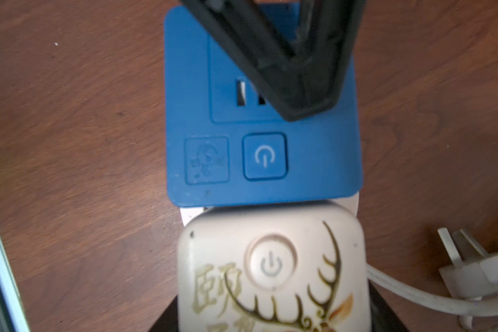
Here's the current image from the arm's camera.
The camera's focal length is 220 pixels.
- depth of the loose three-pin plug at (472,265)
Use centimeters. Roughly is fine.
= 13
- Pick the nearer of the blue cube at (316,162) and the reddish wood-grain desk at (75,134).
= blue cube
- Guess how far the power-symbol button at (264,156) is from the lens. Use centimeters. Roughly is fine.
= 7
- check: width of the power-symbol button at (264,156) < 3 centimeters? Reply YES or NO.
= YES.
